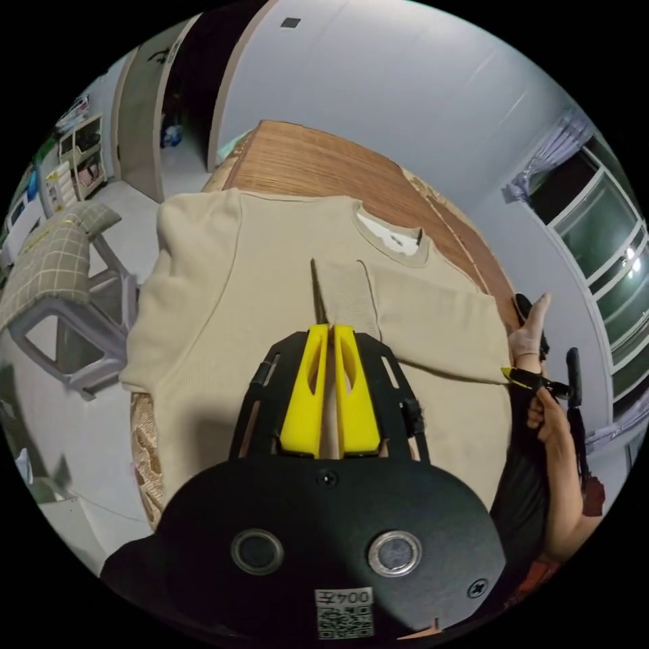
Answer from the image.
Check which of the spot at <384, 313> and the spot at <166, 425> is farther from the camera.

The spot at <384, 313>

how much farther is the spot at <337, 166> compared to the spot at <411, 347>

26.9 cm

How far is it from the spot at <166, 425> over to the spot at <337, 166>?

76.5 cm

What is the true 3D distance from the spot at <477, 235> to the spot at <411, 347>?

152.6 cm

